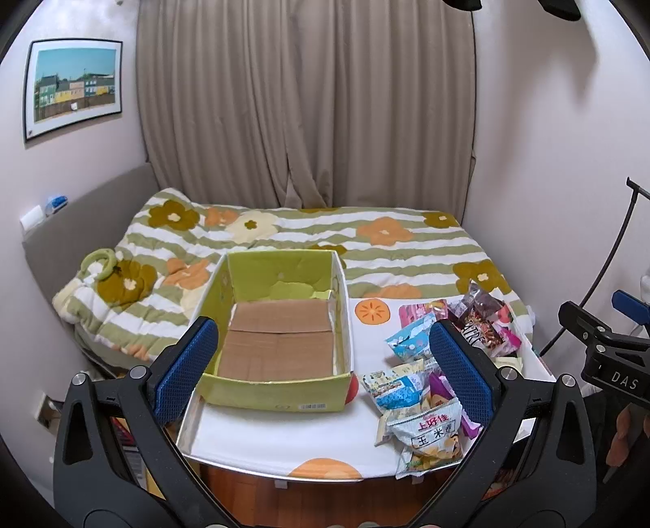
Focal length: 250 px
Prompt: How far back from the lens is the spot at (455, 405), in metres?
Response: 0.268

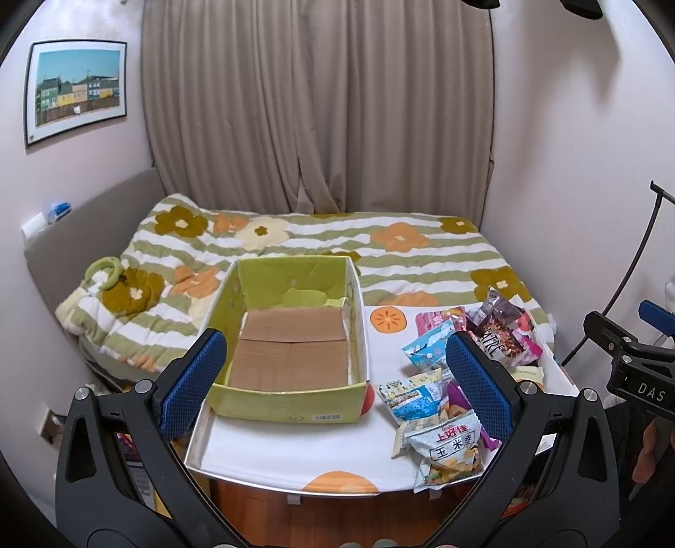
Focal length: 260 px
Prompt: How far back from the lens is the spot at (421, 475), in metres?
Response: 0.250

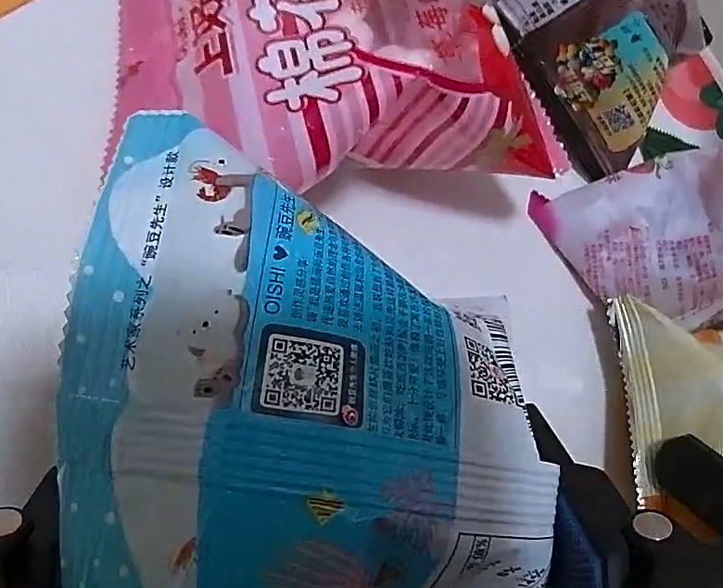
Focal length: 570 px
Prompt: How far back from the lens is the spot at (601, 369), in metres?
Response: 0.183

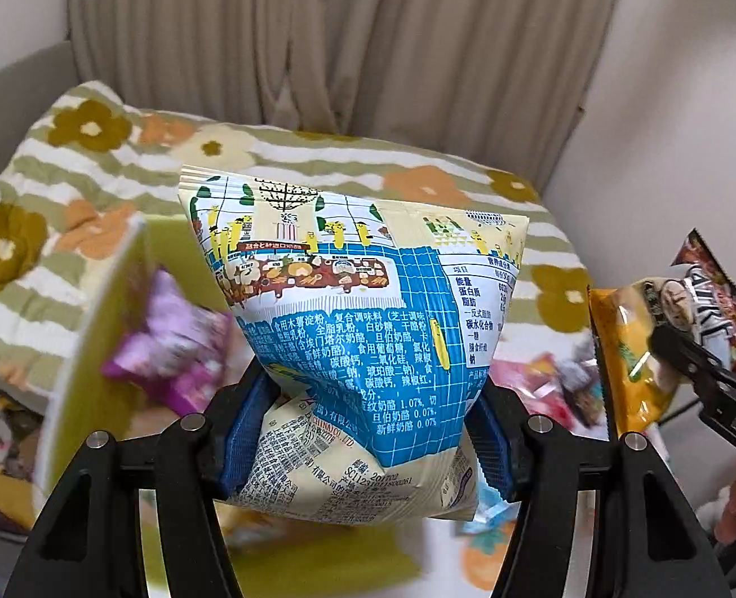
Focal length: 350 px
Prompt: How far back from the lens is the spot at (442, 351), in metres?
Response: 0.076

